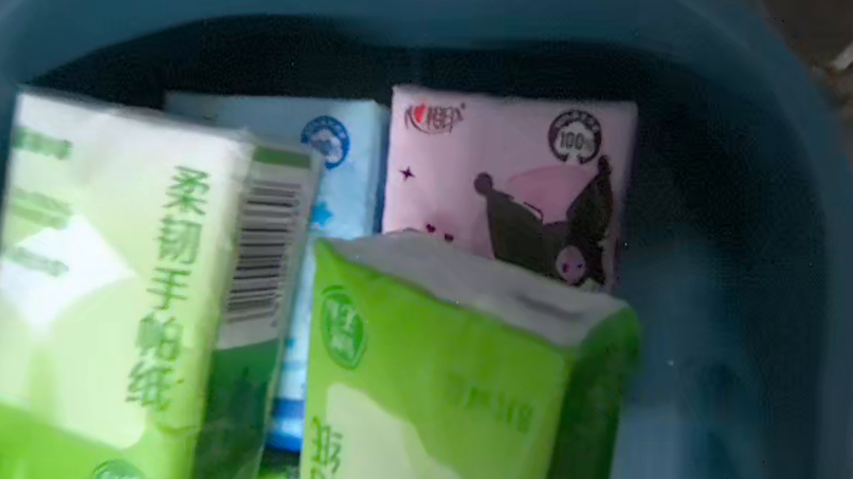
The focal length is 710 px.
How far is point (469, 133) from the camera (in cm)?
14.8
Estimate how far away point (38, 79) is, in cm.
14.0
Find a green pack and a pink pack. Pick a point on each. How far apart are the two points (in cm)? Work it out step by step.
Green pack: pixel (155, 212), depth ≈ 12.7 cm
Pink pack: pixel (507, 176), depth ≈ 14.6 cm
Offset in the image plane ≈ 6.4 cm
Depth offset = 14.6 - 12.7 = 1.9 cm
Distance = sqrt(offset in the image plane^2 + depth offset^2) = sqrt(6.4^2 + 1.9^2) = 6.7 cm
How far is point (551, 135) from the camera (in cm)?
14.4
